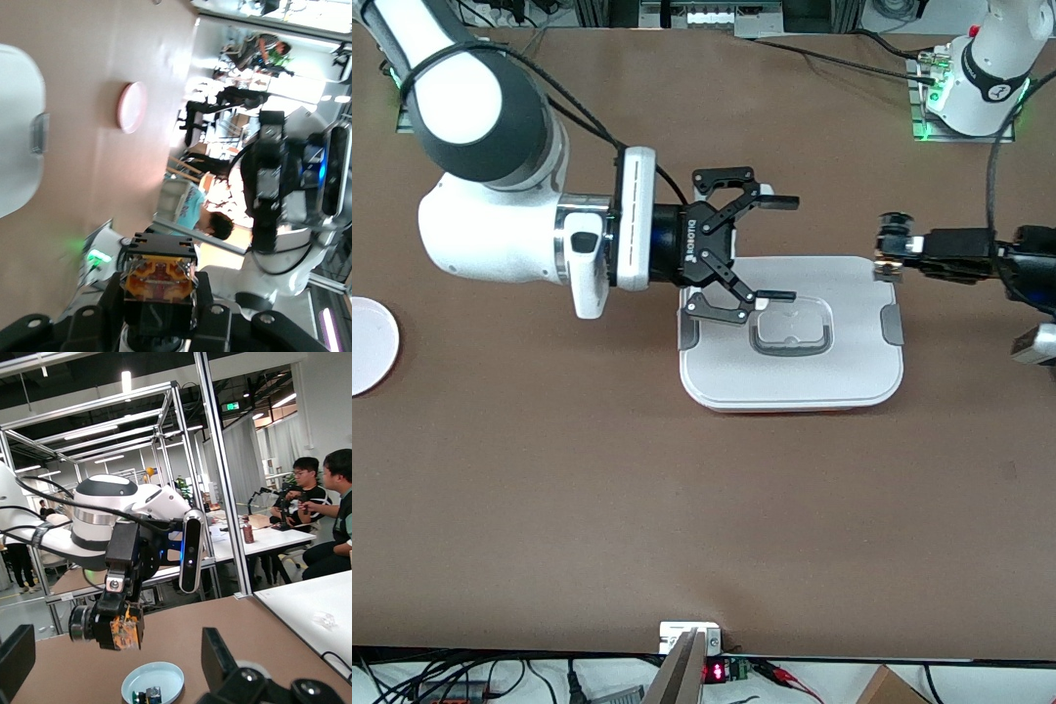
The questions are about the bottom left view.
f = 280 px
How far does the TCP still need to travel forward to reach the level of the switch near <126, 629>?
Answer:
It's 21.4 cm.
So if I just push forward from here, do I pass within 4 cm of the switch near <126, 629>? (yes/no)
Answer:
No
